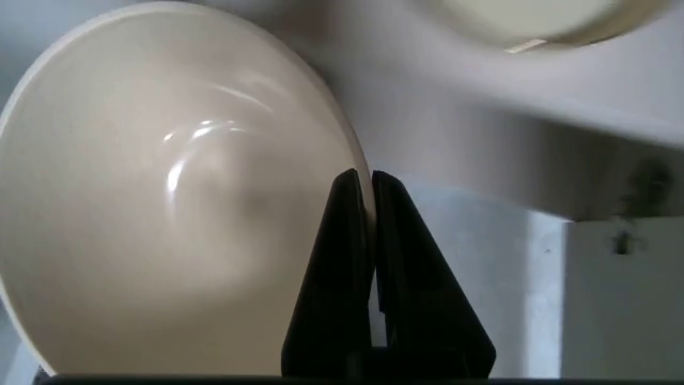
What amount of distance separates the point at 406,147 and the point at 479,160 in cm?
8.2

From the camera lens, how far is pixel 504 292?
569 millimetres

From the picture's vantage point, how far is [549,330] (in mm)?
557

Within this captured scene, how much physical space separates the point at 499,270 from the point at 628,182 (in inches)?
9.72

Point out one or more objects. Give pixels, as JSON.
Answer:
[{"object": "bowl", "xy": [160, 214]}]

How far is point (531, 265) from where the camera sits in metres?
0.57

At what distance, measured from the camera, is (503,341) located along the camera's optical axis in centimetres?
56.5

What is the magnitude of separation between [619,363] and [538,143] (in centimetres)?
23.2

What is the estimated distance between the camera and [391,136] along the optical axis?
0.41 m

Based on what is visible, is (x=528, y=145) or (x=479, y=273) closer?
(x=528, y=145)

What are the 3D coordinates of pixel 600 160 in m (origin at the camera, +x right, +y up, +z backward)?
(0.283, 0.033, -0.380)

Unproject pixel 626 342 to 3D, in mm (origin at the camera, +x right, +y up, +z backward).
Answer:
(275, -145, -335)

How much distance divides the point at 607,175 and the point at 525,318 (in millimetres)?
288

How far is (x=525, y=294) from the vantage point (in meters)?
0.56

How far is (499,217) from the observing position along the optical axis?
0.57m

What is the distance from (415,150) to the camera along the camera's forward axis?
0.40 metres

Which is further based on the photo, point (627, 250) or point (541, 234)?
point (541, 234)
